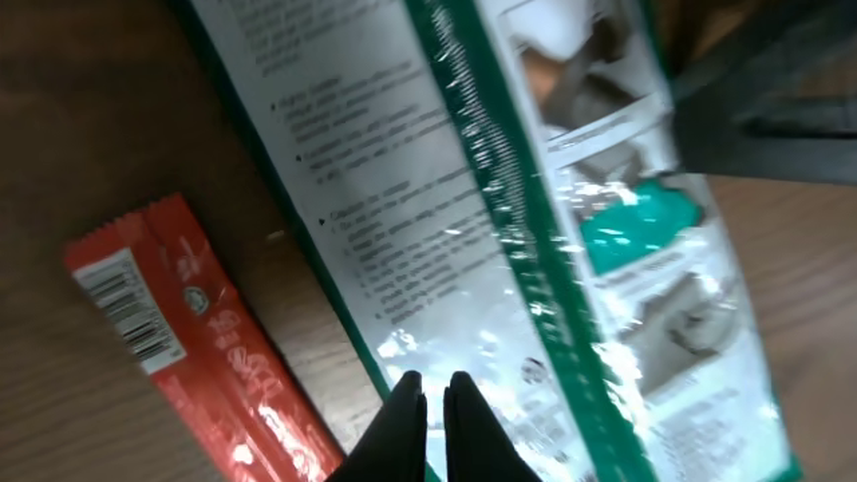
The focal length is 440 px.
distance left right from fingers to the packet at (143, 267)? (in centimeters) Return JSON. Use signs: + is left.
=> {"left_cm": 7.3}
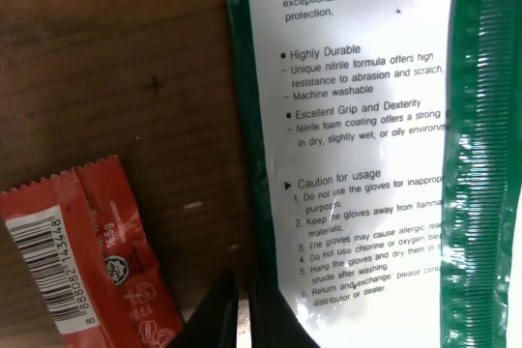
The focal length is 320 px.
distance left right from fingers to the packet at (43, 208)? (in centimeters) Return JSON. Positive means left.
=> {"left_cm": 5.0}
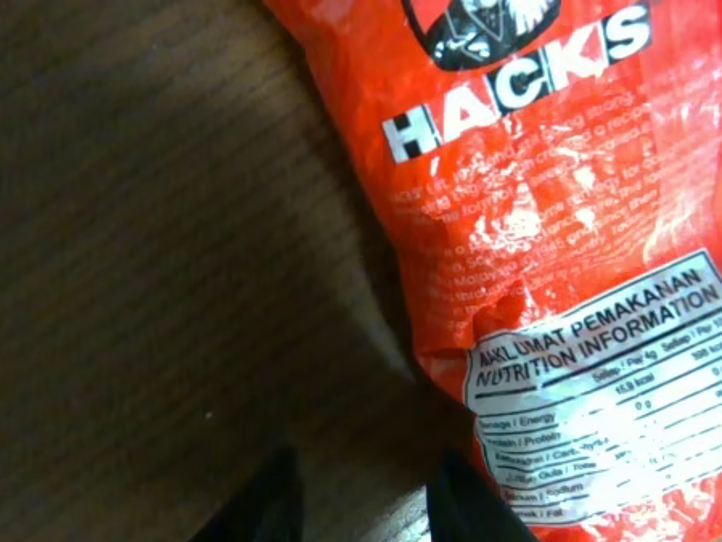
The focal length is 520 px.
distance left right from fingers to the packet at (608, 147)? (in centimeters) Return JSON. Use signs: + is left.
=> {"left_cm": -3.4}
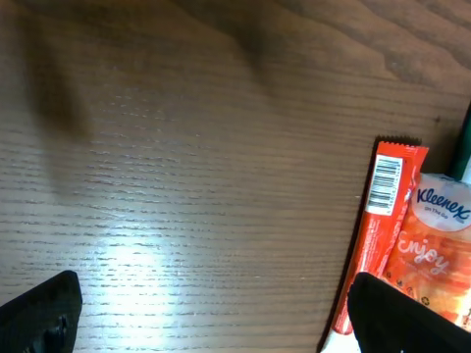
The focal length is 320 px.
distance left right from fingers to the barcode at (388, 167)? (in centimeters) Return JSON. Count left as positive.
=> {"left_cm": -9.9}
